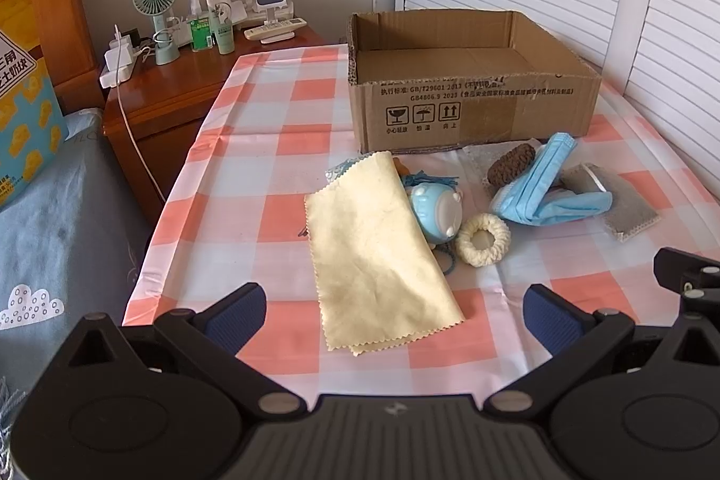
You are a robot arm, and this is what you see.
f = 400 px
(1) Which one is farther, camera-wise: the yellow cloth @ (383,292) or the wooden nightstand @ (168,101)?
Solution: the wooden nightstand
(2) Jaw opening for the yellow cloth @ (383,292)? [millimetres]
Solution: 85 mm
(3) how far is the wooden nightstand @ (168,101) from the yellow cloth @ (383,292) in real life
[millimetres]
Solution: 570 mm
